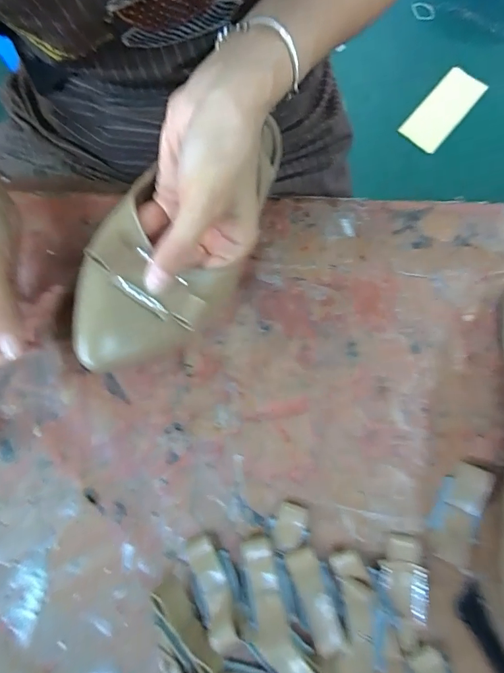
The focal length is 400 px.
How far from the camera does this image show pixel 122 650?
27.7cm

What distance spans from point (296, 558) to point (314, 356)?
0.460 ft

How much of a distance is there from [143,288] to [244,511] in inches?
6.89

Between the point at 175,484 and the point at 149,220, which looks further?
the point at 175,484

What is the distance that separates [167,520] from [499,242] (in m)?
0.337

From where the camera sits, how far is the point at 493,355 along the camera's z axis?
300mm

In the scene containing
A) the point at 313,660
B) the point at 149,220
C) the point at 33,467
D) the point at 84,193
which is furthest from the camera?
the point at 84,193

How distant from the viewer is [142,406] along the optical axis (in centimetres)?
30.6

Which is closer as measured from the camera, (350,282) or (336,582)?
(336,582)

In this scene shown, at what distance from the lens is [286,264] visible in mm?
323

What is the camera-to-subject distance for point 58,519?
291 millimetres

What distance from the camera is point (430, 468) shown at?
0.288 meters

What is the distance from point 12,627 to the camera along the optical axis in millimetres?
277

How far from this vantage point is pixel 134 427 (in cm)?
30.2

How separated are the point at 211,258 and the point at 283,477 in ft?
0.542

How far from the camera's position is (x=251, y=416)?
0.987ft

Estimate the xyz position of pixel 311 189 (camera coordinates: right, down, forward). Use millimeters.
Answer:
(61, -151, 406)

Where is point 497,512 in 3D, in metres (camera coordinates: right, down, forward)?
(0.167, 0.119, 0.271)

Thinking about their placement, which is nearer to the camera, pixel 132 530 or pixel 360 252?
pixel 132 530

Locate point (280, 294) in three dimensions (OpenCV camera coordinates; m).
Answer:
(0.023, -0.034, 0.318)

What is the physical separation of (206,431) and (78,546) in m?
0.121

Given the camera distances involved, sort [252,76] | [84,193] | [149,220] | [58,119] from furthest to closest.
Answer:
[58,119], [84,193], [149,220], [252,76]

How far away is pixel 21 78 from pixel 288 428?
1.468 feet
